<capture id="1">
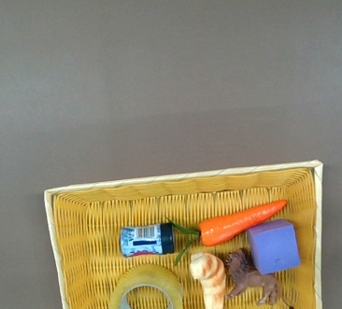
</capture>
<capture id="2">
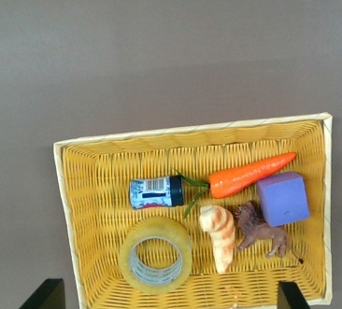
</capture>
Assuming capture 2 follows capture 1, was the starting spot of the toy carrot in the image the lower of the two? yes
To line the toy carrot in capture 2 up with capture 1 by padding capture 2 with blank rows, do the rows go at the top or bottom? top
